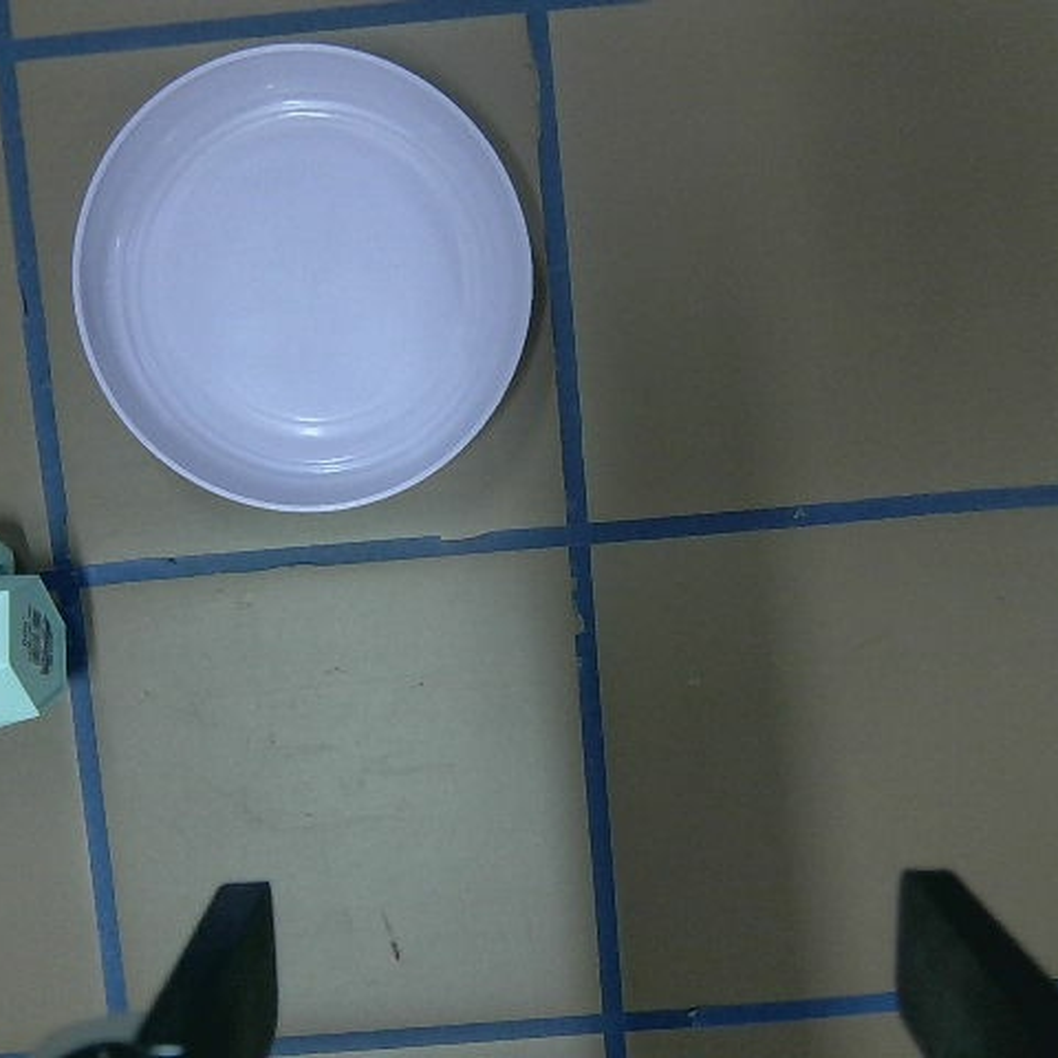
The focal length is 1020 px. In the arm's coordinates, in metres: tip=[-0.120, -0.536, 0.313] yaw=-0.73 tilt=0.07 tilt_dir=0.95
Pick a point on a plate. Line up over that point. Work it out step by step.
Plate: pixel (305, 263)
Going straight down, the gripper lands at: (538, 624)
Error right in the image ≈ -0.101 m
Error up in the image ≈ 0.168 m
Image right, in the arm's axes = (cos(yaw), sin(yaw)) = (cos(-0.73), sin(-0.73)) = (0.745, -0.667)
Image up, in the arm's axes = (-sin(yaw), cos(yaw)) = (0.667, 0.745)
Move = error right · image right + error up · image up = -0.101 · (0.745, -0.667) + 0.168 · (0.667, 0.745) = (0.037, 0.193) m
New position = tip + move = (-0.120, -0.536) + (0.037, 0.193) = (-0.083, -0.343) m
Distance to move = √(0.037² + 0.193²) = 0.197 m
Lined up to begin with (within 0.02 m)? 0.197 ≥ 0.02, so no
